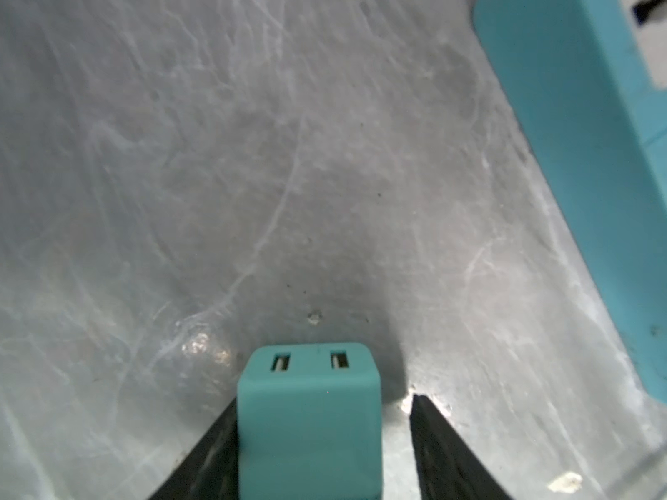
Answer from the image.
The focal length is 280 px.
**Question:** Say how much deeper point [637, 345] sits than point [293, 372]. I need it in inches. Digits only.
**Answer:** 0.8

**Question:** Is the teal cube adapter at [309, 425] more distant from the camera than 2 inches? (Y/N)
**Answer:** Y

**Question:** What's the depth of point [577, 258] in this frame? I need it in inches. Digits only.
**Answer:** 3.9

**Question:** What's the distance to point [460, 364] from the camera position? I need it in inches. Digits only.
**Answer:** 4.0

